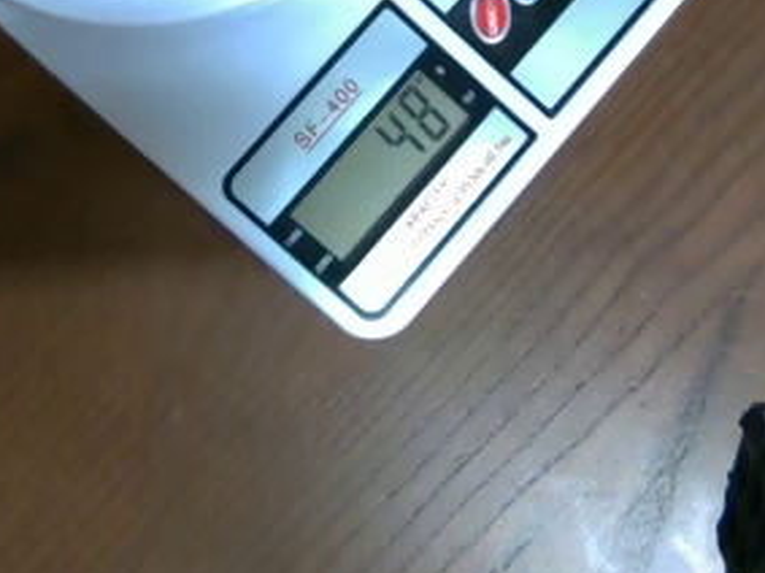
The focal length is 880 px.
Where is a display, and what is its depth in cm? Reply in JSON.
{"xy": [420, 117], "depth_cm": 23.8}
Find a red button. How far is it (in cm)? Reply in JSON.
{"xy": [487, 1], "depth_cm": 24.2}
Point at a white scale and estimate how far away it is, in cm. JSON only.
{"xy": [355, 112], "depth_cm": 23.7}
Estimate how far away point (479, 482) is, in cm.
24.5
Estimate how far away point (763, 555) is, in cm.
9.2
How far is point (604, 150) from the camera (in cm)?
25.5
